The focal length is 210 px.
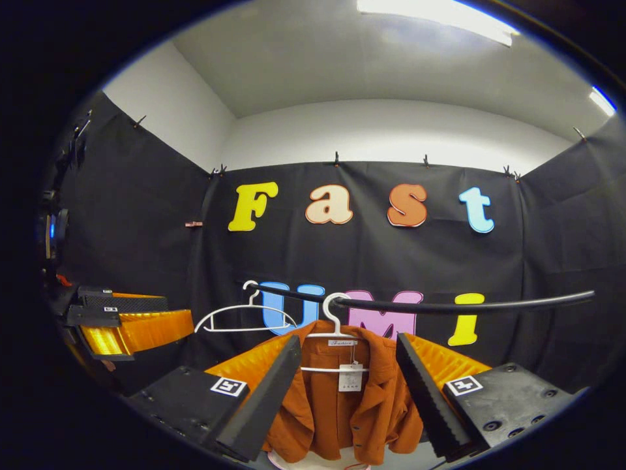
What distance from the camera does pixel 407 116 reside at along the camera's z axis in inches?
59.34

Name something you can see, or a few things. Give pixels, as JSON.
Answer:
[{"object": "empty hanger", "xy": [245, 316]}]

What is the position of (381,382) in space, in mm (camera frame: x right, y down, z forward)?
(114, 319, 281)

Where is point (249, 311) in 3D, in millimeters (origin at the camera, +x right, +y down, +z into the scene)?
(-324, 415, 917)

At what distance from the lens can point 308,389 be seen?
0.322 metres

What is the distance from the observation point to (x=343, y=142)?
1.541 metres

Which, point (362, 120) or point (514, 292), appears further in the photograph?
point (362, 120)

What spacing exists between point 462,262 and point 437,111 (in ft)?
6.049

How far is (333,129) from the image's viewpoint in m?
1.623

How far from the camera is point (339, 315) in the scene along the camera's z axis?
82.0 cm

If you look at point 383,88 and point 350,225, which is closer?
point 350,225

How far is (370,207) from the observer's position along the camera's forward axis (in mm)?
930

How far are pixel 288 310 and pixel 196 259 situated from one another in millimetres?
599

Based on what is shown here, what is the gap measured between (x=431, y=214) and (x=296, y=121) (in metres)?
1.659

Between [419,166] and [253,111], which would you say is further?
[253,111]

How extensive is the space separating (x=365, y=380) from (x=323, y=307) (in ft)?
0.691

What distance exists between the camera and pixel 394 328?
73.4 centimetres

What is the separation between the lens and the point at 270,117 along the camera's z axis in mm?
1885
